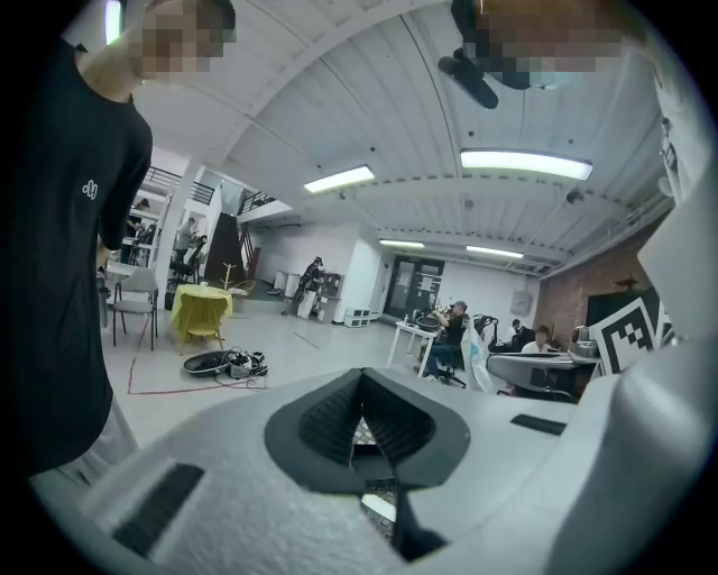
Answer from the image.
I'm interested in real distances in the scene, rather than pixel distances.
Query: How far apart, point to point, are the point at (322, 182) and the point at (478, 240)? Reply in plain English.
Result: The distance is about 11.4 ft.
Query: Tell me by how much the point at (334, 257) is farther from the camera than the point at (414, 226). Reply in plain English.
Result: 2.3 ft more distance.
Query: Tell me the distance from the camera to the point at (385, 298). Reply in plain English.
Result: Approximately 19.6 ft.
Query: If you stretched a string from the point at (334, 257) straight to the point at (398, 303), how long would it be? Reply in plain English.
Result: Looks like 8.8 ft.
